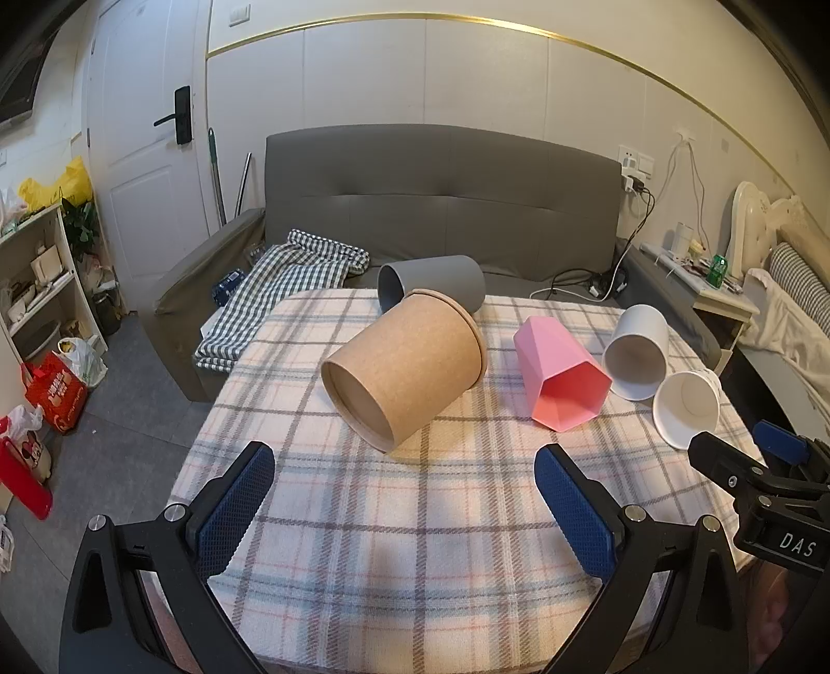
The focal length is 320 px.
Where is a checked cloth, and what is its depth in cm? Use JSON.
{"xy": [304, 263], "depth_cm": 81.1}
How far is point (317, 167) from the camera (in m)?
0.821
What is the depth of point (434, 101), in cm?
75.6
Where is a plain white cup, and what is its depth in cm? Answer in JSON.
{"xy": [638, 347], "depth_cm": 26.9}
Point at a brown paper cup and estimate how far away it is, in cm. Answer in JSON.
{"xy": [422, 354], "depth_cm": 19.1}
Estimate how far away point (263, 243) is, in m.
0.945
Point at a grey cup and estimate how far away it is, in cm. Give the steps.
Pixel: (456, 277)
Opposite edges: (377, 284), (484, 284)
Apparent span = 484 - 377 = 107 px
True span ≈ 11.4 cm
Depth = focal length · true span / apparent span = 320 · 11.4 / 107 = 34.1 cm
